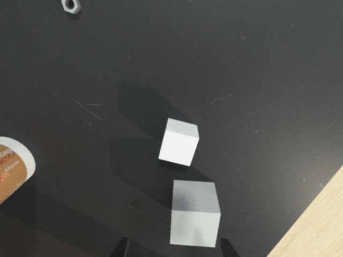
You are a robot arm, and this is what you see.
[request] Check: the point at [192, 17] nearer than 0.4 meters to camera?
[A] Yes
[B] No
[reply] A
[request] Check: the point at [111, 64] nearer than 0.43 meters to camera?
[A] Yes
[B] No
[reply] A
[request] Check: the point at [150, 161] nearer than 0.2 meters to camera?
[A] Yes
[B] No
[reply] B
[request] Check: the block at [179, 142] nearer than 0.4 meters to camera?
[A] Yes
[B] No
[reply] A
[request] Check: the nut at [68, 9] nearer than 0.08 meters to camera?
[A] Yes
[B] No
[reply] B
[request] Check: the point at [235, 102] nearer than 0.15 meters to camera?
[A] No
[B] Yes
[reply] A
